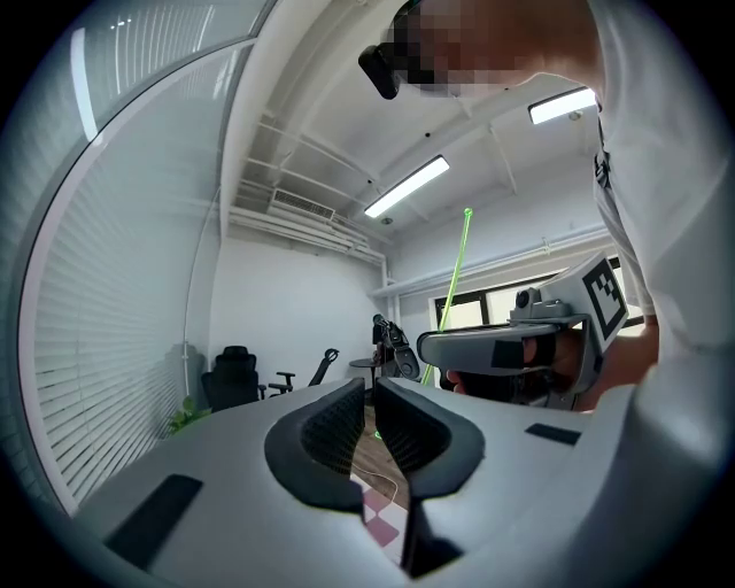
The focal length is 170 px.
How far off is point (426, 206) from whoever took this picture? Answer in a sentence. Point (426, 206) sits 2.77 metres from the camera.
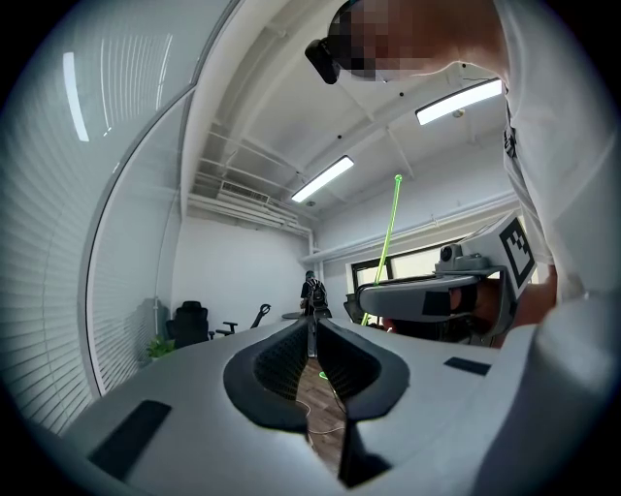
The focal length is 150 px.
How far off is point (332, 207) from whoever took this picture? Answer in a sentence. Point (332, 207) sits 3.70 metres from the camera.
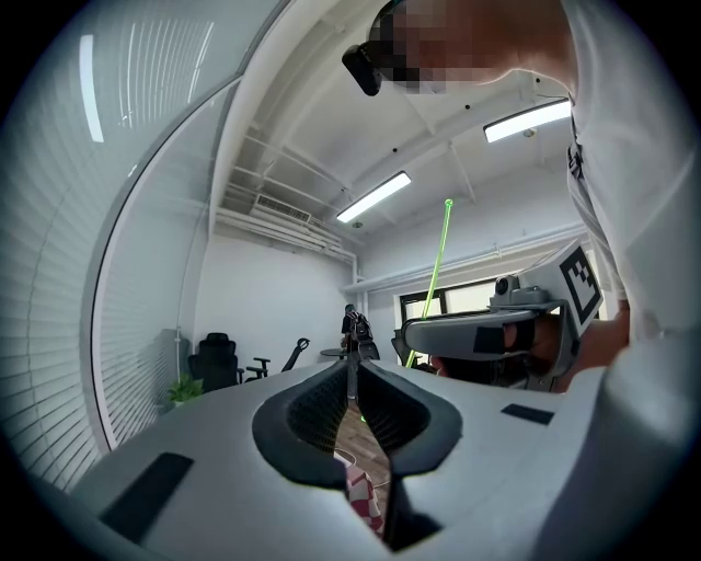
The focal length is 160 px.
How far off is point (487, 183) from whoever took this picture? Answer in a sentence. Point (487, 183) sits 2.14 metres from the camera.
